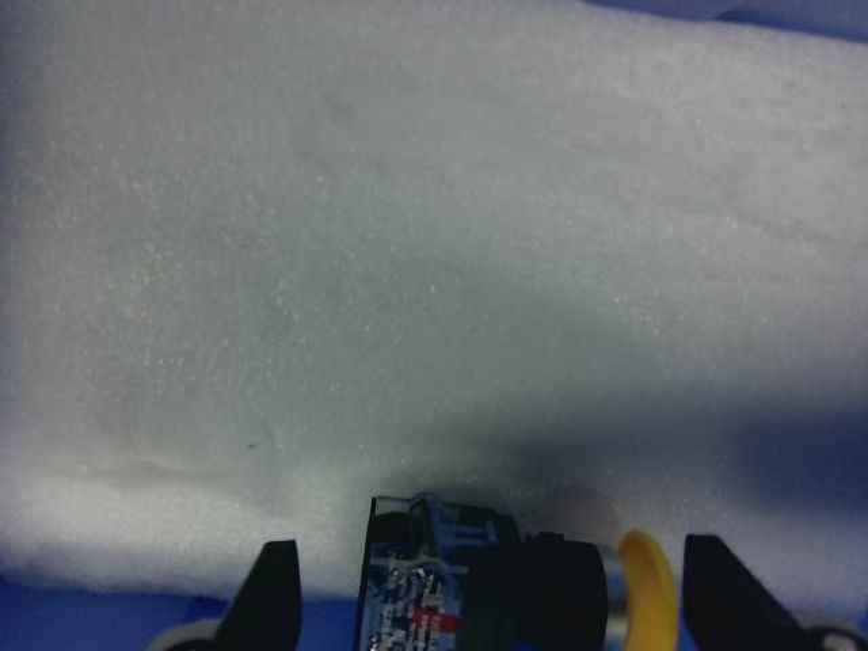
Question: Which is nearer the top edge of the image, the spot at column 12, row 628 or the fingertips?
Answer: The fingertips are nearer the top of the image than the spot at column 12, row 628.

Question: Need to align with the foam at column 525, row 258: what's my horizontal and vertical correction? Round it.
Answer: 1 centimetre to the right and 7 centimetres up.

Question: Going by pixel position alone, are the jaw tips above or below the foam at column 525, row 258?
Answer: In the shot, the jaw tips are below the foam at column 525, row 258.

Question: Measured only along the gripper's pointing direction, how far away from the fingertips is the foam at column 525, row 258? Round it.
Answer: Around 1 centimetre.

